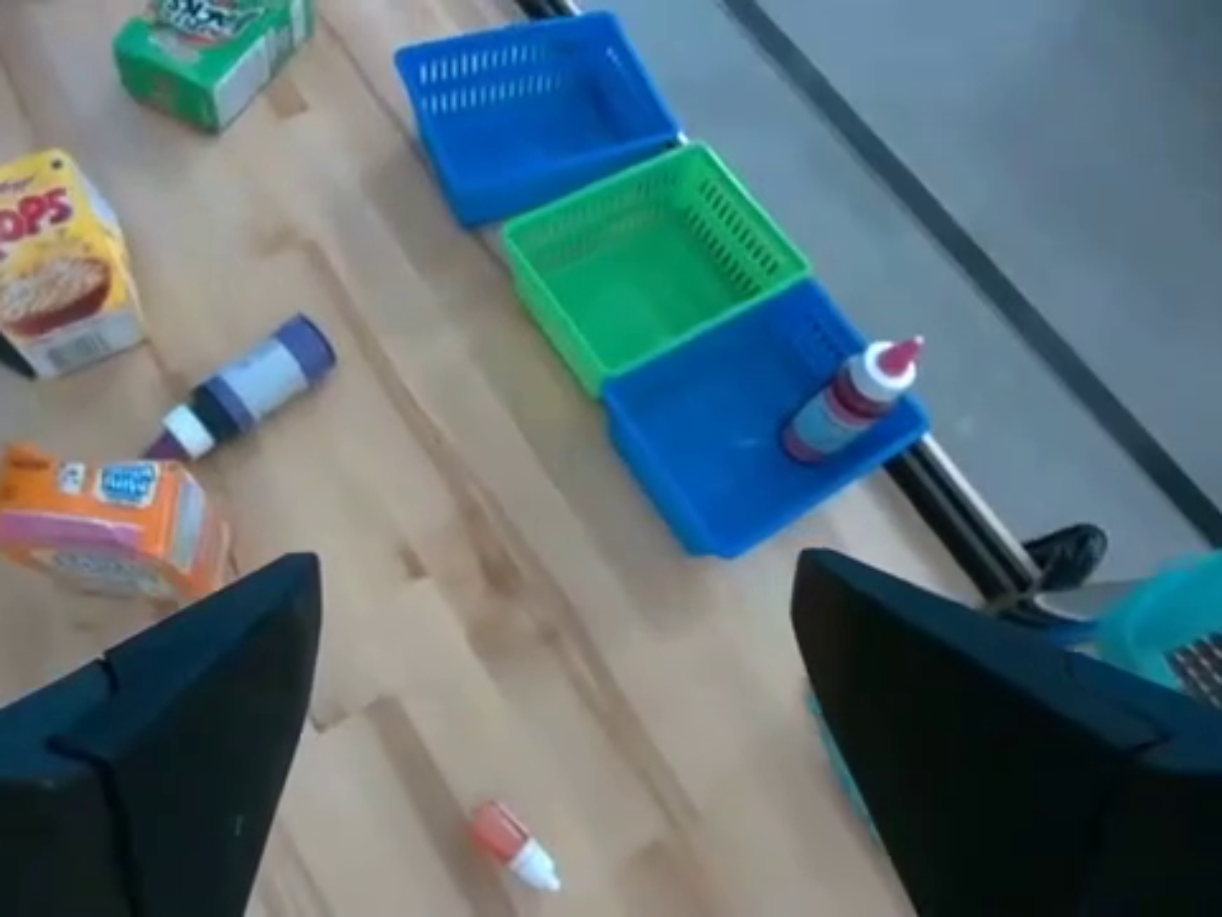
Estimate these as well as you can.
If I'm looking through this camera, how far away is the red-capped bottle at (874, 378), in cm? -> About 41.0 cm.
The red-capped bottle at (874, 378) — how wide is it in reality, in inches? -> 1.2 in or so.
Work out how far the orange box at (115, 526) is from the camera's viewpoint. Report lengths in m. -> Its depth is about 0.310 m.
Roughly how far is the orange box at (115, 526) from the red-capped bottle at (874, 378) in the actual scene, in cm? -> roughly 35.1 cm
